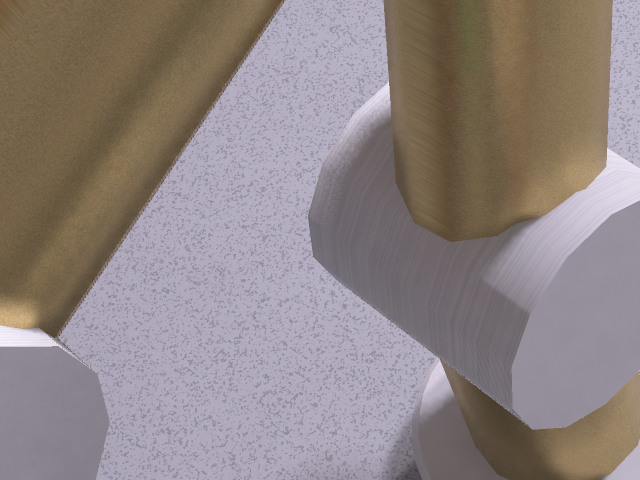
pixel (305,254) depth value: 37.7 in
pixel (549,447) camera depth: 30.4 in
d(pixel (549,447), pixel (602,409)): 1.1 in
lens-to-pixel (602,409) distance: 30.1 in
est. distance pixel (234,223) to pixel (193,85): 17.5 in
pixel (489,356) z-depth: 26.4 in
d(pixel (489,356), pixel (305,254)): 11.6 in
